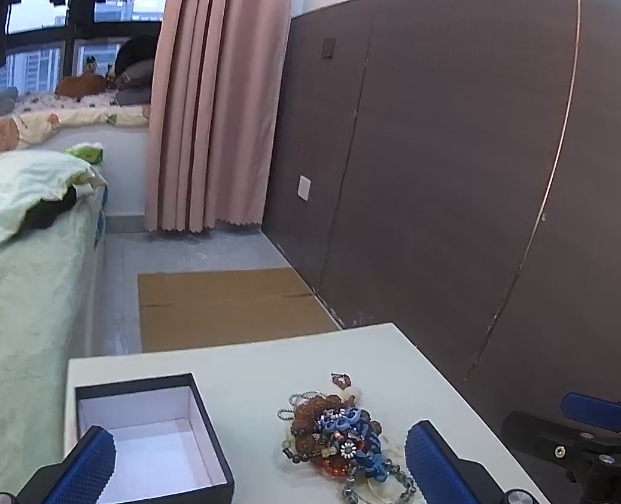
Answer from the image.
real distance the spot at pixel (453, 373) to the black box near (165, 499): 0.836 meters
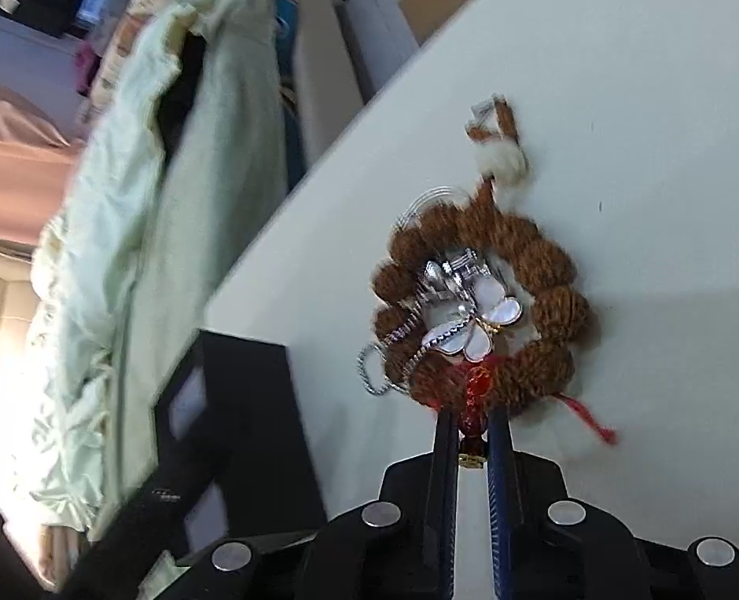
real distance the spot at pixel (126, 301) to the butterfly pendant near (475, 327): 0.768 meters
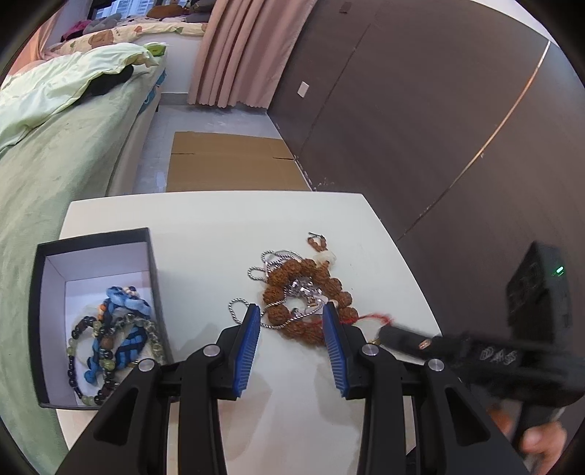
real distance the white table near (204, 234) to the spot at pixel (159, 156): 0.986 meters
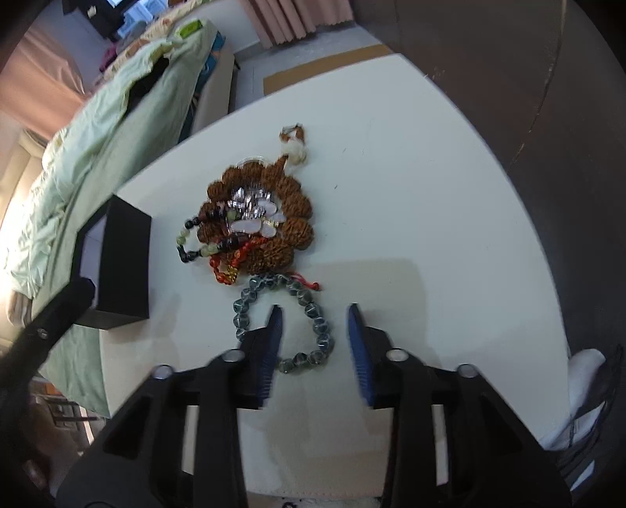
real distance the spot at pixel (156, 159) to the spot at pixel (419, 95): 0.498 meters
